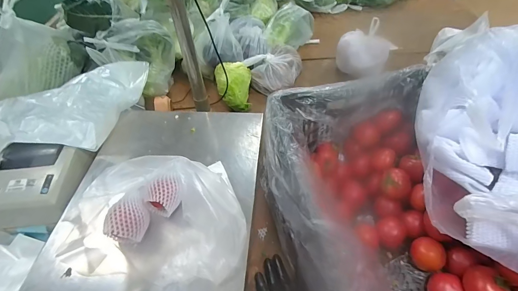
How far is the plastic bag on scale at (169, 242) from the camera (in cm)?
50.0
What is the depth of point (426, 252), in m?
0.571
